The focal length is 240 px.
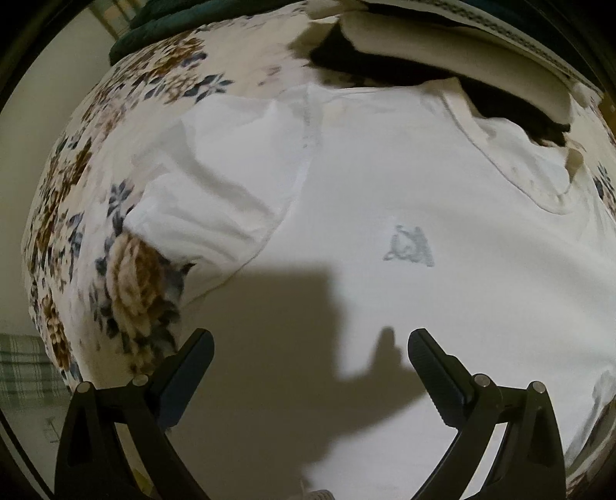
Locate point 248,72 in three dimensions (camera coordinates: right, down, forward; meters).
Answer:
(-0.077, -0.238, 0.218)

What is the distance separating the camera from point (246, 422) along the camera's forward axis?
0.453 ft

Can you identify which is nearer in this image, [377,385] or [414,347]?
[414,347]

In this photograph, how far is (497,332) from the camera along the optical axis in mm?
119

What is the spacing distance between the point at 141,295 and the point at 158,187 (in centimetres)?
10.7

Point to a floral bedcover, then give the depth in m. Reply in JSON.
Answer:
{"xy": [127, 269], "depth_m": 0.182}

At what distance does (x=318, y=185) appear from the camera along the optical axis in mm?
167

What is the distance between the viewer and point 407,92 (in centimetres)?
17.2

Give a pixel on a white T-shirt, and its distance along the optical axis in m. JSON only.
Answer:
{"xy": [385, 184], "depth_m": 0.159}

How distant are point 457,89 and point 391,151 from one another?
11.4 centimetres

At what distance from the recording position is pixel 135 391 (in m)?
0.054

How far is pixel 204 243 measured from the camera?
0.575 feet

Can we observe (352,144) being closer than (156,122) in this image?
Yes

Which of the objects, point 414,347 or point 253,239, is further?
point 253,239

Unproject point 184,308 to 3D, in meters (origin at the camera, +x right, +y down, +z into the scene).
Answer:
(-0.101, 0.038, 0.167)

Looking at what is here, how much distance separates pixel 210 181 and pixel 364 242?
143 mm

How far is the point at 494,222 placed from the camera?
0.450ft

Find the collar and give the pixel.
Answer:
(500,150)

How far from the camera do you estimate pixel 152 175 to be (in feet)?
0.667

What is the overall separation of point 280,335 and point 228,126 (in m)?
0.202
